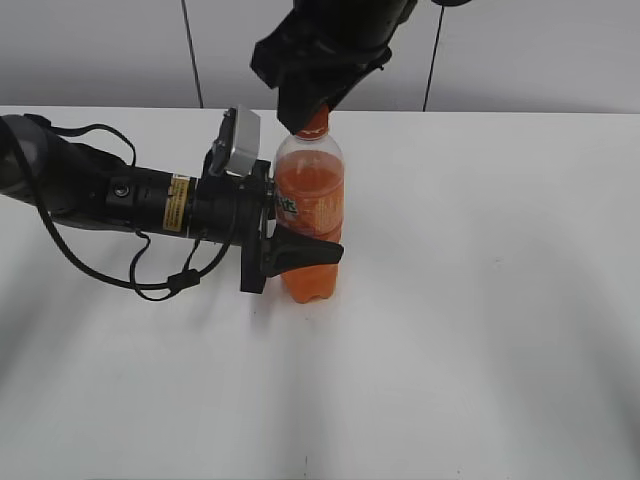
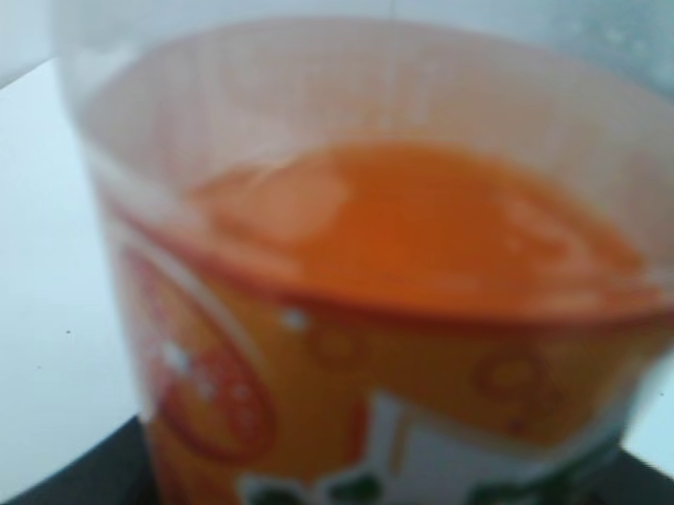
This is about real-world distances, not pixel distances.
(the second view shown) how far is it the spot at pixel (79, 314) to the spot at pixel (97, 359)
1.1 in
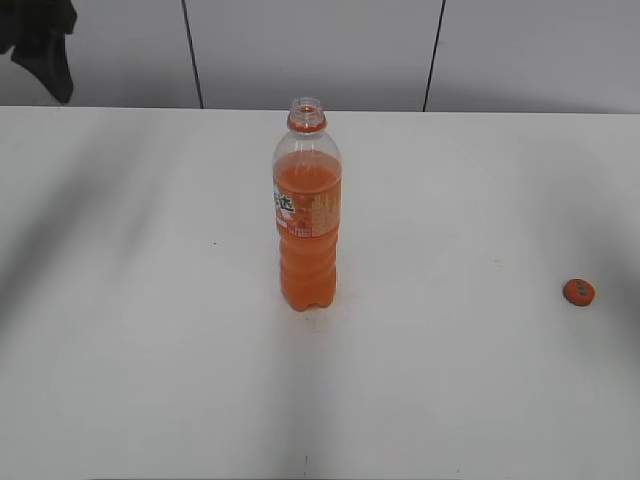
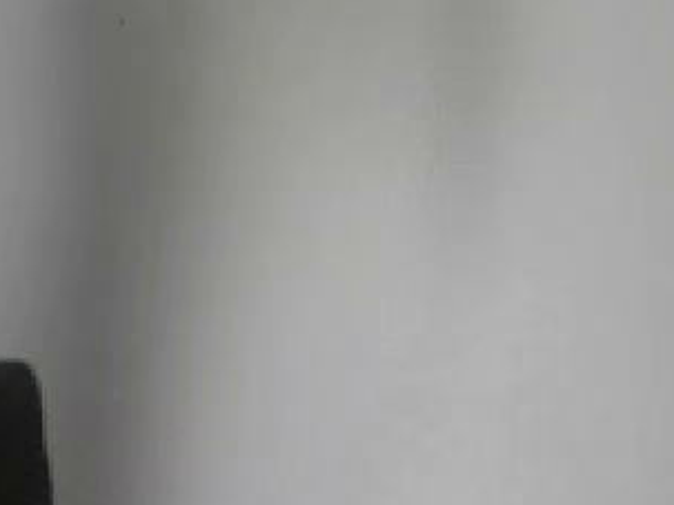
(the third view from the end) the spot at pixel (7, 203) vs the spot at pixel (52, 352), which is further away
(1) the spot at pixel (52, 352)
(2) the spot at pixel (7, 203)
(2) the spot at pixel (7, 203)
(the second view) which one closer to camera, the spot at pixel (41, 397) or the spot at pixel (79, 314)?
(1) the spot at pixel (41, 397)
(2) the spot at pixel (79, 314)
(1) the spot at pixel (41, 397)
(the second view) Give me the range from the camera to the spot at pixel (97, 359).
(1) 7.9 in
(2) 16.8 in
(1) 7.9 in
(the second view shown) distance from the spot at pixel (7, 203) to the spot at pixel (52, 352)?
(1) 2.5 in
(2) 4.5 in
(2) 4.5 in
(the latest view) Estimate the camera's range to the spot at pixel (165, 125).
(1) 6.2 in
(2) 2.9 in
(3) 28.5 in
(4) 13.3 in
(4) 13.3 in
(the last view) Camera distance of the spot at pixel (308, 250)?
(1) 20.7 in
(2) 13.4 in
(2) 13.4 in
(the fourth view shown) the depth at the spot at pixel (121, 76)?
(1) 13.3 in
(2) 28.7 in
(1) 13.3 in
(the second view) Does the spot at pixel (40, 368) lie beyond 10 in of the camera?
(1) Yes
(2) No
(2) No
